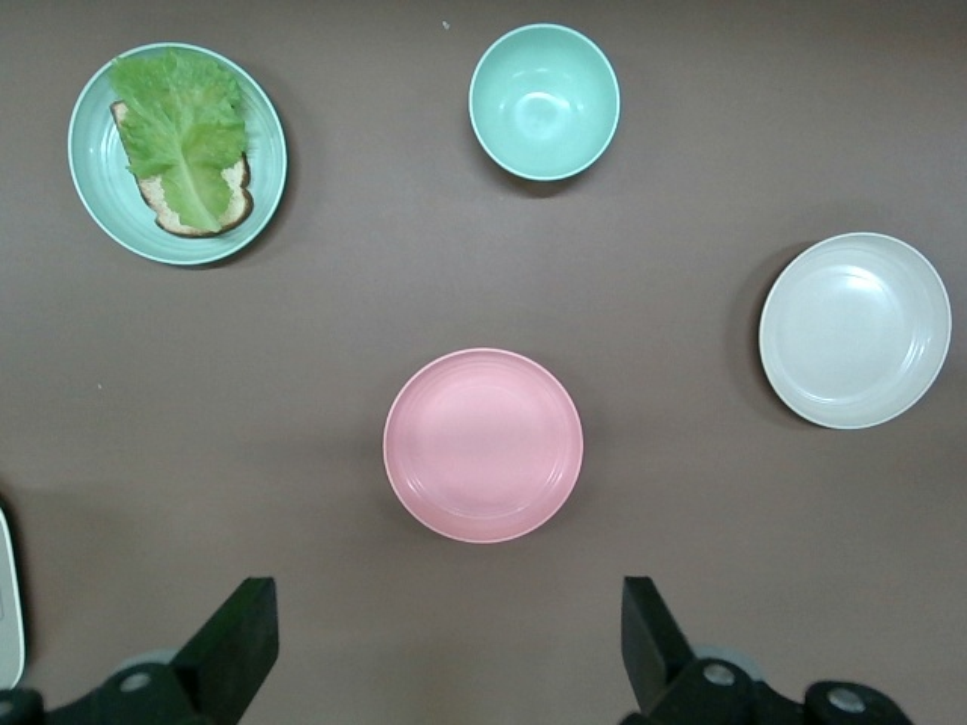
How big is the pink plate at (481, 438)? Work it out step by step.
Actual size ≈ 19.6 cm
Edge pixels: (384, 446), (582, 446)
Size in pixels = 582 - 384 = 198 px
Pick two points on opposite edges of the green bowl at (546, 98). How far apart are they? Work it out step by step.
Actual size ≈ 13.5 cm
Edge pixels: (469, 102), (618, 102)
Size in pixels = 618 - 469 = 149 px
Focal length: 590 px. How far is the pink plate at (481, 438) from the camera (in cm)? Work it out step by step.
Depth = focal length · actual size / size in pixels = 590 · 19.6 / 198 = 58.4 cm
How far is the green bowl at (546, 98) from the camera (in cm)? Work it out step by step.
Depth = focal length · actual size / size in pixels = 590 · 13.5 / 149 = 53.5 cm
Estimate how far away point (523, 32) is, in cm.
52.0
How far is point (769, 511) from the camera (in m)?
0.622
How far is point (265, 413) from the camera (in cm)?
59.5
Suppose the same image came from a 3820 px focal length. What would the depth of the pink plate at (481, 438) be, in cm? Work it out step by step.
Depth = focal length · actual size / size in pixels = 3820 · 19.6 / 198 = 378.1 cm
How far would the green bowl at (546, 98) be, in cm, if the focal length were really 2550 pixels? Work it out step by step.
Depth = focal length · actual size / size in pixels = 2550 · 13.5 / 149 = 231.0 cm
